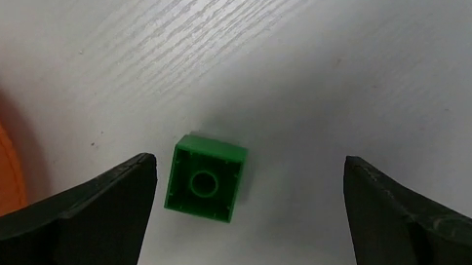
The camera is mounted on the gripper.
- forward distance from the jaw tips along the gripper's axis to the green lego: 0.014 metres
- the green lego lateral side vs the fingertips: left
